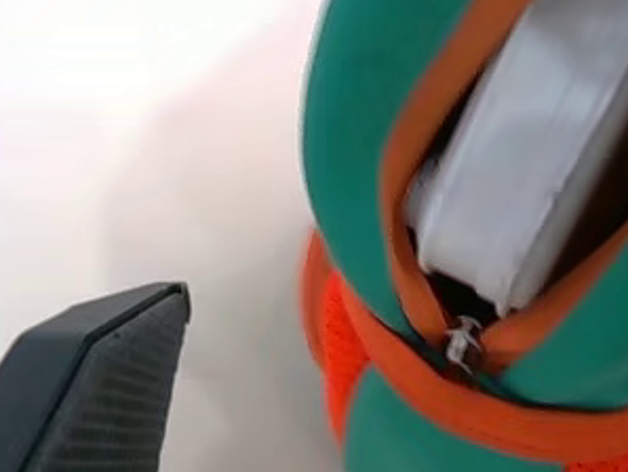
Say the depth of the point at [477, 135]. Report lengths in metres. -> 0.118 metres
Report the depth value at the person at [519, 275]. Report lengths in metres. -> not found
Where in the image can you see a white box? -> [576, 100]
